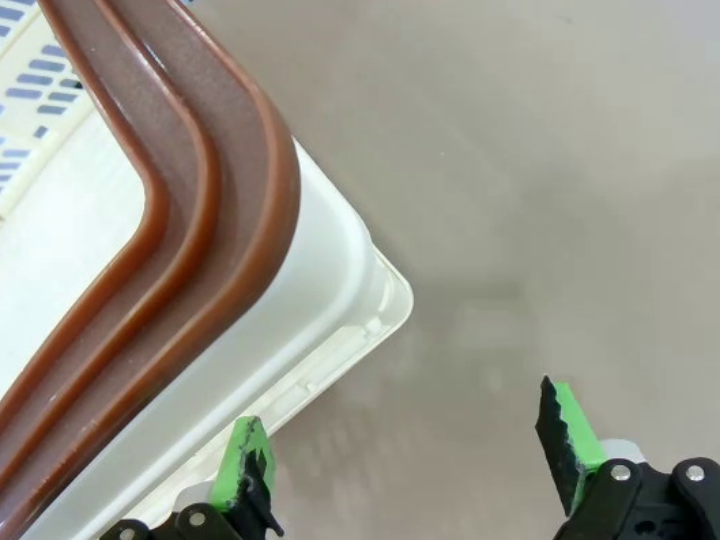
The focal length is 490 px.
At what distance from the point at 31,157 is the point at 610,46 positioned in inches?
14.76

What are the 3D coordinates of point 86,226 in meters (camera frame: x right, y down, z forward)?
(-0.177, -0.029, 0.286)

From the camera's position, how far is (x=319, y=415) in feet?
0.812

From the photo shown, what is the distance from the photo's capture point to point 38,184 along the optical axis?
0.981ft

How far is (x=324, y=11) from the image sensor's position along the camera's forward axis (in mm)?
274

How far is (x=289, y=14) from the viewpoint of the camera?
0.913 ft

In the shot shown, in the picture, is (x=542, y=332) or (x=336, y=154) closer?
(x=542, y=332)

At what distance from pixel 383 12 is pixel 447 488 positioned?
0.268 metres

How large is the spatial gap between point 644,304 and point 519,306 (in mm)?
67

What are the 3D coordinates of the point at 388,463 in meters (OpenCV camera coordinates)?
(0.014, 0.098, 0.239)

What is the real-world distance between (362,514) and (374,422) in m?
0.052

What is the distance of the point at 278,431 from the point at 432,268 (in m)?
0.117

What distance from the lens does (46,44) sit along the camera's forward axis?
0.225 metres

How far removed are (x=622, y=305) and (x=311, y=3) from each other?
0.251m

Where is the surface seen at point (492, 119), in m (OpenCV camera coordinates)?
(0.069, -0.081, 0.248)

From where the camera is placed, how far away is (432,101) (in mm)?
256

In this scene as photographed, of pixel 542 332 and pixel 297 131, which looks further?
pixel 297 131

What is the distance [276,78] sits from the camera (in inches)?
10.75

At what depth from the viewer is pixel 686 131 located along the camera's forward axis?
0.227 metres

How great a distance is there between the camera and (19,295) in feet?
0.963

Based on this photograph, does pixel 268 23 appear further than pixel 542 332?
Yes
